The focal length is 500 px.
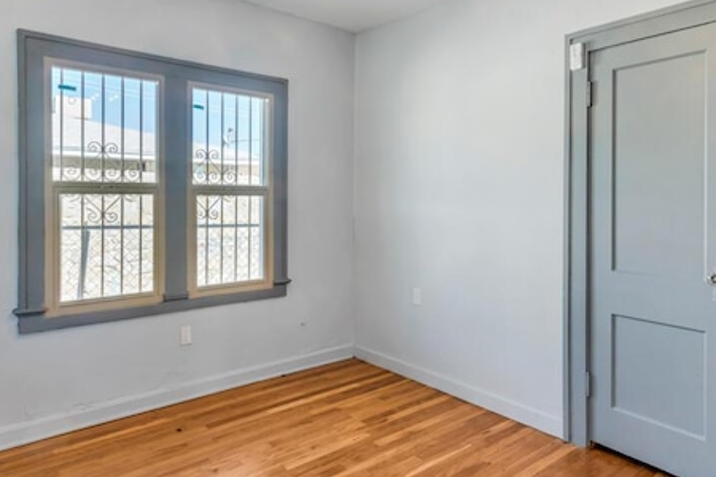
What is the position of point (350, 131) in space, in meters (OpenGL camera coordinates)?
(-0.06, 0.90, -4.15)

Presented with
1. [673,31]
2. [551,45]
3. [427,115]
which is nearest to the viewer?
[673,31]

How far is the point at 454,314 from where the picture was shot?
3.47 meters

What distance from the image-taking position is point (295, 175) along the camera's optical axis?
381cm

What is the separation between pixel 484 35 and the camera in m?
3.19

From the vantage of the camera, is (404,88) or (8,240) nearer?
(8,240)

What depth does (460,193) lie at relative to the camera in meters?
3.39

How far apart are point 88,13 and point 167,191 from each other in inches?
43.7

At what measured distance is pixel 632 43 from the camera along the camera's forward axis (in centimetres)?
253

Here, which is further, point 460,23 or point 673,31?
point 460,23

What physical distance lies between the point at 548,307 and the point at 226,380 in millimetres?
2144

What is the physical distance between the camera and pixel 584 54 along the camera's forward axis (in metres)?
2.70

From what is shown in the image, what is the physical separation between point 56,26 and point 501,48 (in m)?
2.59

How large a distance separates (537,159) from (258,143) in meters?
1.92

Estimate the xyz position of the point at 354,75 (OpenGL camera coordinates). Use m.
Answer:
(-0.04, 1.36, -4.13)

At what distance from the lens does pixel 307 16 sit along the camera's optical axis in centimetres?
373

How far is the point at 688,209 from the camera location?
2382mm

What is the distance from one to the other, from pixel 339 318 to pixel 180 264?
4.77 ft

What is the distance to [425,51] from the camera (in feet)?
11.7

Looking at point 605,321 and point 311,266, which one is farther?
point 311,266

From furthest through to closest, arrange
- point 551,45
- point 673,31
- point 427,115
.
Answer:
point 427,115 → point 551,45 → point 673,31

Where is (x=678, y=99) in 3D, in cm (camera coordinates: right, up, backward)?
(148, 65, -238)

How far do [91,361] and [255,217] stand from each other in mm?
1413
